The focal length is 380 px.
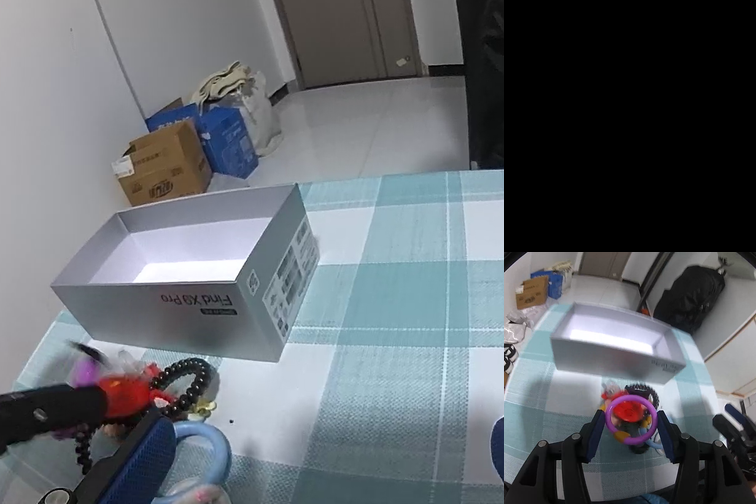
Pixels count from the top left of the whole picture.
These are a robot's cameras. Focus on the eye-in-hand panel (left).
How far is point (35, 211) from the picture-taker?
99.8 centimetres

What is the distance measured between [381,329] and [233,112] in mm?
1347

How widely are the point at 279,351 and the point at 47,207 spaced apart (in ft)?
3.489

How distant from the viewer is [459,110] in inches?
58.10

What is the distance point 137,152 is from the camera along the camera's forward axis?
3.727 ft

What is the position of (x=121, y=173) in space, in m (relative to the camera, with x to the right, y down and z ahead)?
(-0.434, -0.260, 1.176)

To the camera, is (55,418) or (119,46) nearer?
(55,418)

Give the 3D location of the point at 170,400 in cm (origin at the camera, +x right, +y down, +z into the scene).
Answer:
(-4.8, 8.0, 19.7)

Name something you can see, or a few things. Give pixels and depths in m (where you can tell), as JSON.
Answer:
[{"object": "light blue bangle", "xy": [219, 449]}, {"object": "black beads", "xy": [193, 367], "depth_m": 0.221}, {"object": "open grey phone box", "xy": [178, 304], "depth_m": 0.209}, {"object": "checked teal tablecloth", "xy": [387, 310], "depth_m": 0.210}]

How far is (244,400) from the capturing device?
19.8 centimetres

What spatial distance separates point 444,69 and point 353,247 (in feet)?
7.663

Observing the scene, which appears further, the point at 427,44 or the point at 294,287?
the point at 427,44

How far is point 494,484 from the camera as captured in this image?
0.109 meters

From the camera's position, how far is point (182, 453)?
184 mm

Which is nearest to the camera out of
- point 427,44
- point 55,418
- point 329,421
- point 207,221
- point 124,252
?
point 55,418

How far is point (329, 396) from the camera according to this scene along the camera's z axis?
0.180 metres

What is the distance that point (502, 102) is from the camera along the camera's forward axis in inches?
14.17

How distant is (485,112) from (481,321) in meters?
0.365
